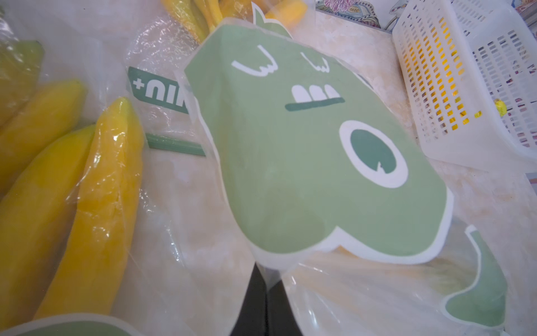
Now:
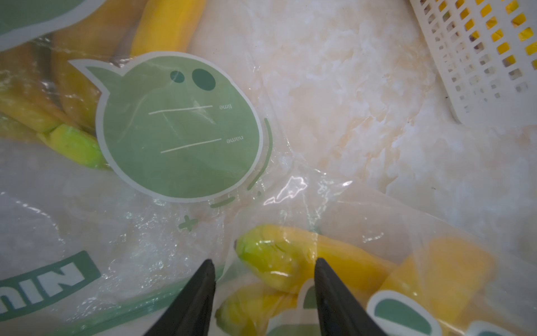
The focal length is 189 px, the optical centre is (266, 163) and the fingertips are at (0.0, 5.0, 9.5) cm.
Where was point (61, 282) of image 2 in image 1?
[184, 100]
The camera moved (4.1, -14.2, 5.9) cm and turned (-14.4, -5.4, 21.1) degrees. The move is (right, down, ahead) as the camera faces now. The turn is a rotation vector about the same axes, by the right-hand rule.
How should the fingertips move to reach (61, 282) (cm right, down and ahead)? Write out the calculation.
Same point in image 1: (184, 100)
Lens distortion: small
Without the rotation = (184, 100) rotated by (14.4, 5.4, -21.1) degrees = (170, 81)
Shift in y = 81 - 282 = -201 px
Pixels from centre = 81 - 163 = -82 px
Depth = (focal length * move down - pixels from centre * move ahead) / shift = (189 * (-14.2) - (-82) * 5.9) / (-201) = (-2683.8 - (-483.8)) / (-201) = -2200 / (-201) = 10.9 cm
Right of the camera ~ -11.8 cm
Down from the camera ~ 6.4 cm
Offset = (right, down, depth) - fingertips = (-11.8, 6.4, 10.9) - (0.0, 5.0, 9.5) = (-11.8, 1.4, 1.4) cm
Would the fingertips close on that exact spot? no
